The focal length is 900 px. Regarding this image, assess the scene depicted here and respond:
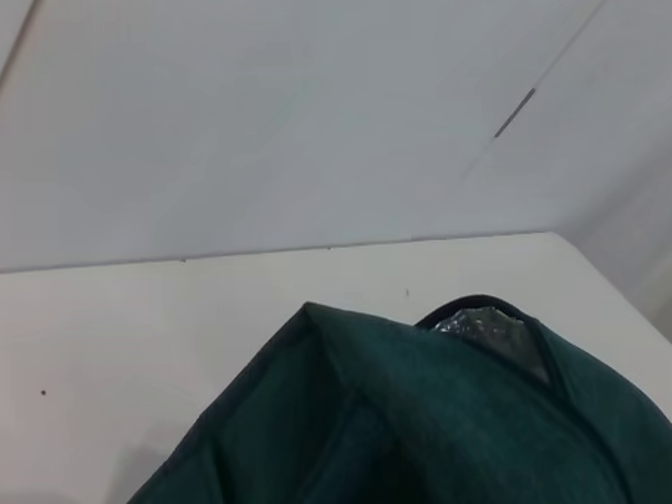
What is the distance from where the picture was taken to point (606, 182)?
2.837 feet

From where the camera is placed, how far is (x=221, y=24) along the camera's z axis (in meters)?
0.375

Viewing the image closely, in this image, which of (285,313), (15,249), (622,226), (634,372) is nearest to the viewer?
(15,249)

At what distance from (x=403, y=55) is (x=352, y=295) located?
0.170 m

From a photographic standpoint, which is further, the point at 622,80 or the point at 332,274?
the point at 622,80

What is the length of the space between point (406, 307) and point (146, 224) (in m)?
0.218

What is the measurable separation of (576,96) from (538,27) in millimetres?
130

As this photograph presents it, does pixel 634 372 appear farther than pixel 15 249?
Yes

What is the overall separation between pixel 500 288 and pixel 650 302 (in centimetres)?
93.2

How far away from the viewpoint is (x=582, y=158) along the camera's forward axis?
0.771 m

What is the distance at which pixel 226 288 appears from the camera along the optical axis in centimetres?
50.7

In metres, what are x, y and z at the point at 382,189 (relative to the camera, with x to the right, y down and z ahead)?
(0.030, -0.041, 0.585)

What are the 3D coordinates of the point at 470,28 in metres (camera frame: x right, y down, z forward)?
(0.074, -0.123, 0.497)

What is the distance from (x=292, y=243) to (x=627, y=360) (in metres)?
0.346

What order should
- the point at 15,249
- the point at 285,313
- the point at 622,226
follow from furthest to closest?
the point at 622,226, the point at 285,313, the point at 15,249

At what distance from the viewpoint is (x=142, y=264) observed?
18.84 inches

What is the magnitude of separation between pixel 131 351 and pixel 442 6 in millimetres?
234

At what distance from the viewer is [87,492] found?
356 millimetres

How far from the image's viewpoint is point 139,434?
0.393 m

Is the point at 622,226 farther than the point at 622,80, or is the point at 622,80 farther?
the point at 622,226

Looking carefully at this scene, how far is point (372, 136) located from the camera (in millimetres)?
524

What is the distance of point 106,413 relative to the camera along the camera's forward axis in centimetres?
39.1

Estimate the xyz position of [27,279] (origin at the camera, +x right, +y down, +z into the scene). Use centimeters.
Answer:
(-14.5, 1.3, 42.2)
